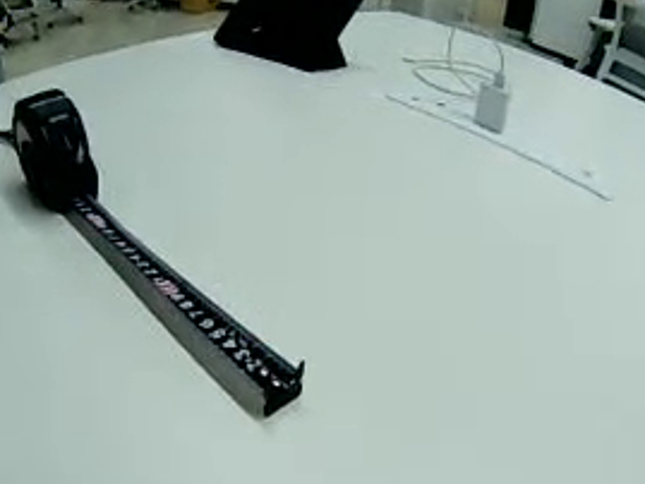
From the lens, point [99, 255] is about 32.6 centimeters away.
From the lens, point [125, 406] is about 23.2 centimeters away.
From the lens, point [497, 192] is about 45.6 centimeters away.
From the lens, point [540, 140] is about 58.8 centimeters away.
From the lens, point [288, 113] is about 55.5 centimeters away.
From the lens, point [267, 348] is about 25.3 centimeters away.
